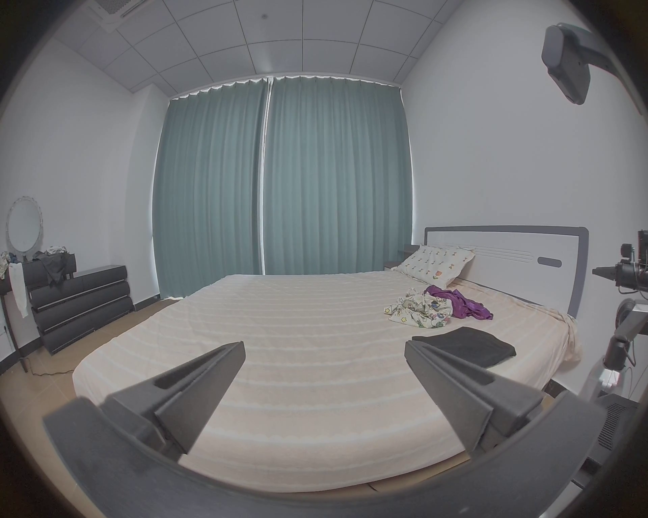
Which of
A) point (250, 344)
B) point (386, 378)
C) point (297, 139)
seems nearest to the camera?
point (386, 378)

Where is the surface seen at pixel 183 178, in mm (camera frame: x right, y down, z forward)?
(-1734, -1005, 1678)

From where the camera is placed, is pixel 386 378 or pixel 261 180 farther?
pixel 261 180

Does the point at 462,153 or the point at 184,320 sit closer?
the point at 184,320

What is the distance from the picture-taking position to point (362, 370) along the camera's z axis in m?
0.430

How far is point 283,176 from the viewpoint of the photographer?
1799mm

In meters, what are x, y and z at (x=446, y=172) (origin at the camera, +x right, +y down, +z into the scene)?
(1.146, -0.812, 1.327)

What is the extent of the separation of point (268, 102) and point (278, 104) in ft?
0.427

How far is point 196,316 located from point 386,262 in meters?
1.954

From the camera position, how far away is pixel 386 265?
6.739ft

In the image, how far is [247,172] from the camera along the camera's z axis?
1748mm

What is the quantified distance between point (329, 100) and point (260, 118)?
87.0 cm

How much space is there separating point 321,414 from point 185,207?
7.896 ft

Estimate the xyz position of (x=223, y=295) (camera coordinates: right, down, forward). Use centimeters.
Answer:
(-63.0, 22.9, 99.8)

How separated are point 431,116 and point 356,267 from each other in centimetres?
189.5

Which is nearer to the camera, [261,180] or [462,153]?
[462,153]

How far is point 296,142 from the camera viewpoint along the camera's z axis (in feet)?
5.745

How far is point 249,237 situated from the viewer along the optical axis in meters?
1.850

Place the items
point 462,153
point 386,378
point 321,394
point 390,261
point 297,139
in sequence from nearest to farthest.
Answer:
point 321,394
point 386,378
point 462,153
point 297,139
point 390,261

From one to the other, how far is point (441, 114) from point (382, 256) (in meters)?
1.683

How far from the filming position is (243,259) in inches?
74.02

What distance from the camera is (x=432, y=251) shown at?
1453mm

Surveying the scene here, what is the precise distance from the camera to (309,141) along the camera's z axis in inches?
69.46
